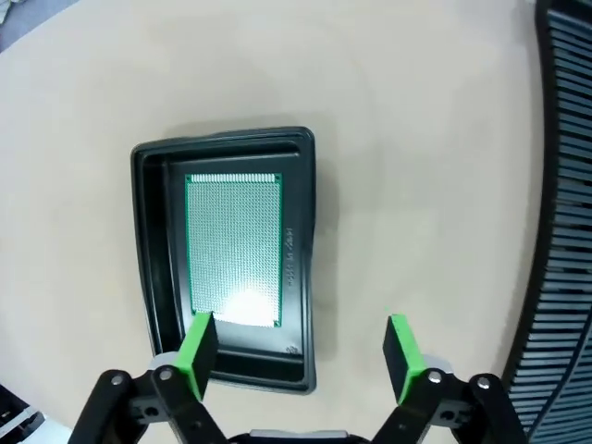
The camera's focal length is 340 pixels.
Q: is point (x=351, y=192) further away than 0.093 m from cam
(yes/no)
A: yes
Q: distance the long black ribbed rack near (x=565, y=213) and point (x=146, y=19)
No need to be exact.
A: 0.38 m
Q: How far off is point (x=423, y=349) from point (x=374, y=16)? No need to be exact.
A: 0.25 m
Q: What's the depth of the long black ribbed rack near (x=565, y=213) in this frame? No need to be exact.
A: 0.17 m
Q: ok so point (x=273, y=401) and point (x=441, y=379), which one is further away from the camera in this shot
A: point (x=273, y=401)
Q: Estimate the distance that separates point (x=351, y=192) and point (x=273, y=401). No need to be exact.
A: 0.20 m
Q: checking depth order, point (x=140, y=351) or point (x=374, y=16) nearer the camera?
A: point (x=374, y=16)
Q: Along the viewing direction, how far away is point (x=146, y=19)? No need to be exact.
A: 0.24 m
